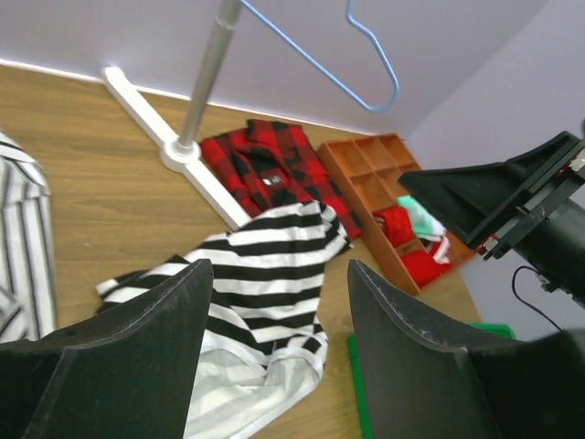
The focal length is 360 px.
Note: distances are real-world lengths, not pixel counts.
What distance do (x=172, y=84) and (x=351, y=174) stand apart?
39.7 cm

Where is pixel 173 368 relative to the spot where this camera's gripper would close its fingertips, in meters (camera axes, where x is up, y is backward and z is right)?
(-0.023, 0.047, -0.029)

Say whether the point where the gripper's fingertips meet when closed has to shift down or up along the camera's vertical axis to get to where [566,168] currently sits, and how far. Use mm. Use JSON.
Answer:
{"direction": "up", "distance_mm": 58}

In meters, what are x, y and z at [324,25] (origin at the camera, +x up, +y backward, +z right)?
(0.347, -0.621, 0.052)

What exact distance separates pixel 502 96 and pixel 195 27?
2.129 ft

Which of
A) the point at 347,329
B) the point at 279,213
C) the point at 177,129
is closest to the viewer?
the point at 279,213

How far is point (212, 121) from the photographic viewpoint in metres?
0.673

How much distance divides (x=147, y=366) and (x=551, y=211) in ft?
0.919

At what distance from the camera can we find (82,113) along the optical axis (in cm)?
54.7

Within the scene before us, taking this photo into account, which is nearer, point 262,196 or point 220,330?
point 220,330

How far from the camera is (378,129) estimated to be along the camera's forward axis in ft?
3.027

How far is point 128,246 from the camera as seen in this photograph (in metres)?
0.481

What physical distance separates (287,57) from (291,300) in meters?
0.441

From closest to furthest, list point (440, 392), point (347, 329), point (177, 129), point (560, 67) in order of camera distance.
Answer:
1. point (440, 392)
2. point (347, 329)
3. point (177, 129)
4. point (560, 67)

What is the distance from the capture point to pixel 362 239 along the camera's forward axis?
2.312ft

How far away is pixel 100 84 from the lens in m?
0.591

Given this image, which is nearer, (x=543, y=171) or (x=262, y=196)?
(x=543, y=171)

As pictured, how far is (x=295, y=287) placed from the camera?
1.735 ft

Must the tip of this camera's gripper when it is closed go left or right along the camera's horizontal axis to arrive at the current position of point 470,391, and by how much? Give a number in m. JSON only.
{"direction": "right", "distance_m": 0.033}

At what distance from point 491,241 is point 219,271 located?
0.323 meters

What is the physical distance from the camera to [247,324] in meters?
0.496

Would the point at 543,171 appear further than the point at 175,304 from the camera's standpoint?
Yes

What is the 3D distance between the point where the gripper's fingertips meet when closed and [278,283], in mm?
373

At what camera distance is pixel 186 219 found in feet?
1.784

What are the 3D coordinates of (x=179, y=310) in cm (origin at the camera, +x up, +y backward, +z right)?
(-2.6, -10.8, -3.5)

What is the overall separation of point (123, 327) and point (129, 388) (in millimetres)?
13

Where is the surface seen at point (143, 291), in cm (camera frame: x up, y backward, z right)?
(-7.7, -40.9, -17.4)
